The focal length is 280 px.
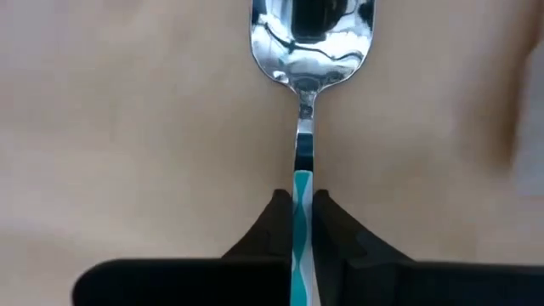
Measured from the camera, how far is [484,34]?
0.096 meters

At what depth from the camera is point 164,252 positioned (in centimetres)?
12.6

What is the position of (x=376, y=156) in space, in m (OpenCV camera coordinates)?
(0.041, 0.001, 0.108)

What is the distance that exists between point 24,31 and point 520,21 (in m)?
0.189

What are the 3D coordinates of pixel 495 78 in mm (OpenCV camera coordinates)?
(80, -27, 98)

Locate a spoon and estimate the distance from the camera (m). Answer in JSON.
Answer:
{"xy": [308, 38], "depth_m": 0.098}

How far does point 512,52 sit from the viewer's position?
96 millimetres

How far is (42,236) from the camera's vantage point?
0.130 m

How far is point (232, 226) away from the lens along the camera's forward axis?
12.0cm

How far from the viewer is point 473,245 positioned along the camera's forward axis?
0.110 meters

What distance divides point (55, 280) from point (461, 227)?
0.188 m

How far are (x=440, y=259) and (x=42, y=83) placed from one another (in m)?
0.184

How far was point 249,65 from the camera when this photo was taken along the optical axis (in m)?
0.106

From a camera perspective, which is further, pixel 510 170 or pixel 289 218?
pixel 510 170

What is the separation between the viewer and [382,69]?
0.333 feet

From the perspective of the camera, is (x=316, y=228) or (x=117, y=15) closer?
(x=316, y=228)

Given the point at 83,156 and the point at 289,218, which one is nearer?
the point at 289,218
